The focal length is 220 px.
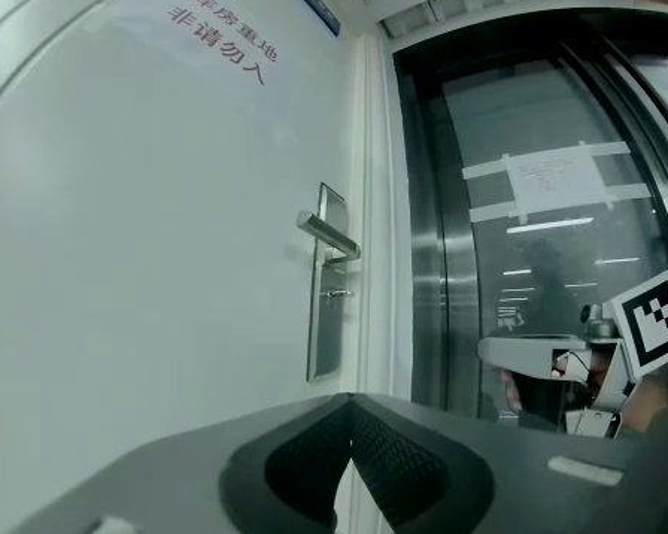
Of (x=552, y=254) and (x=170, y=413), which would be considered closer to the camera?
(x=170, y=413)

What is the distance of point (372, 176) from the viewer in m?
0.477

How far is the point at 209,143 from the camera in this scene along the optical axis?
0.230m

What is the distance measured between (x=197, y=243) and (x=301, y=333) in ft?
0.601

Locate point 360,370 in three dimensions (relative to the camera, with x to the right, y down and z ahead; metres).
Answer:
(0.044, 0.181, 0.364)

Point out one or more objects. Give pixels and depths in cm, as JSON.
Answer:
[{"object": "small stub", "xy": [336, 293], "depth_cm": 36.7}]

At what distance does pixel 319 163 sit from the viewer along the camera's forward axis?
0.391m

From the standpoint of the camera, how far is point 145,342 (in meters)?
0.162

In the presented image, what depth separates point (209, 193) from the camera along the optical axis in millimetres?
229

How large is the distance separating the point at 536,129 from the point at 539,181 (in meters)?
0.240

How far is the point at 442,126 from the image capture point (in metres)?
0.819

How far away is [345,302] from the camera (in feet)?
1.273

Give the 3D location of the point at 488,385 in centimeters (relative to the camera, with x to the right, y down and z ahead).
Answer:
(45.9, 35.0, 52.6)

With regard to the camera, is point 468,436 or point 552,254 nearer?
point 468,436

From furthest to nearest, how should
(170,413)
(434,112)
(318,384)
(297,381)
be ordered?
(434,112)
(318,384)
(297,381)
(170,413)

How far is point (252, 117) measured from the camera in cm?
28.1

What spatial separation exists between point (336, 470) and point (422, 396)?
0.574 metres

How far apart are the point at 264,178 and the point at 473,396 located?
2.503 feet
